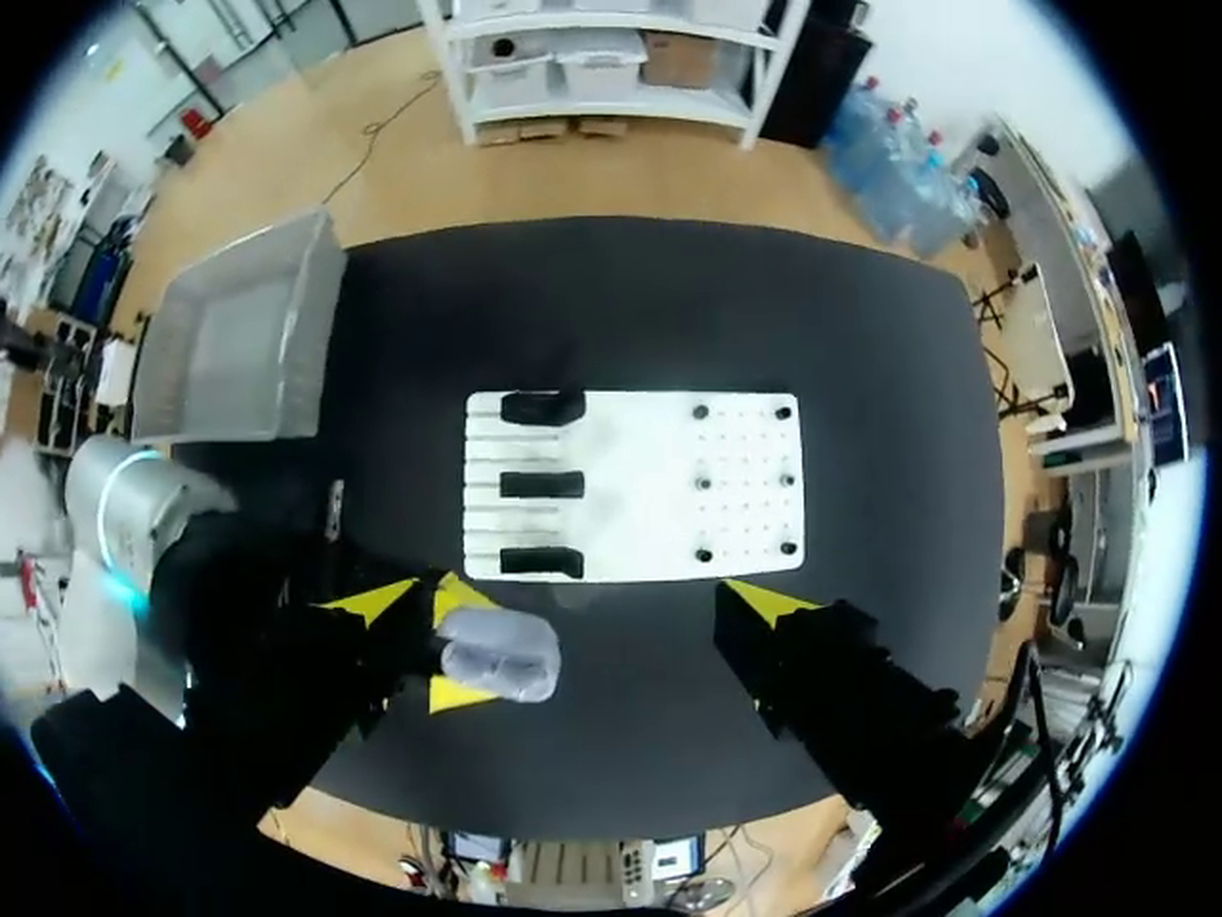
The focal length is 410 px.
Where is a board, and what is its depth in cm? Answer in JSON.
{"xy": [650, 490], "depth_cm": 32.7}
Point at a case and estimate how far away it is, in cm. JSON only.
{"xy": [499, 656], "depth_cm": 14.5}
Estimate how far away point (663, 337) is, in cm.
35.0
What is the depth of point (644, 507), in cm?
32.5
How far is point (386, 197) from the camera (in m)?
1.250
